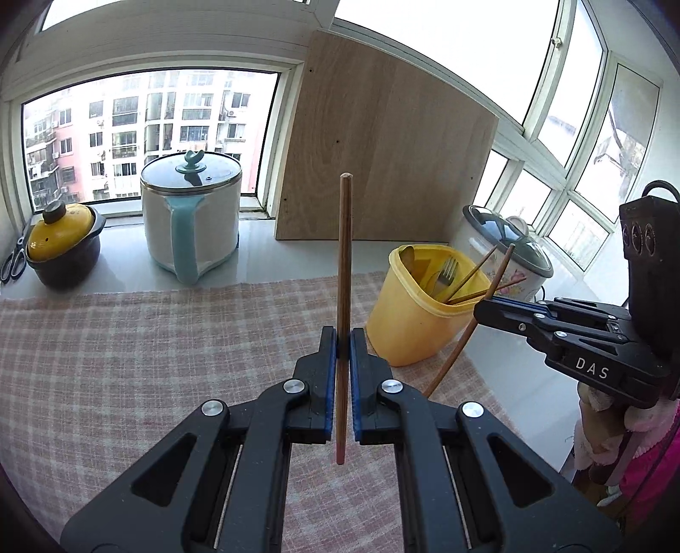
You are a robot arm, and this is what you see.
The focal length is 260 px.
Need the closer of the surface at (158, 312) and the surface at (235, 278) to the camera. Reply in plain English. It looks like the surface at (158, 312) is nearer.
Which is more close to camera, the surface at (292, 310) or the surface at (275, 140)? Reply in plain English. The surface at (292, 310) is nearer.
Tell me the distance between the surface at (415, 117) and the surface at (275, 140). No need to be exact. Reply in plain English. The distance is about 11 inches.
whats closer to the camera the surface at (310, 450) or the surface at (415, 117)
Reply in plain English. Looks like the surface at (310, 450).
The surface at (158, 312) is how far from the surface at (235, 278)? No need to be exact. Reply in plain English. Looks like 5 inches.
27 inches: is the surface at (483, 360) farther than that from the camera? nope
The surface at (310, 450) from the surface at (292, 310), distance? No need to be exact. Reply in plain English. ~8 inches
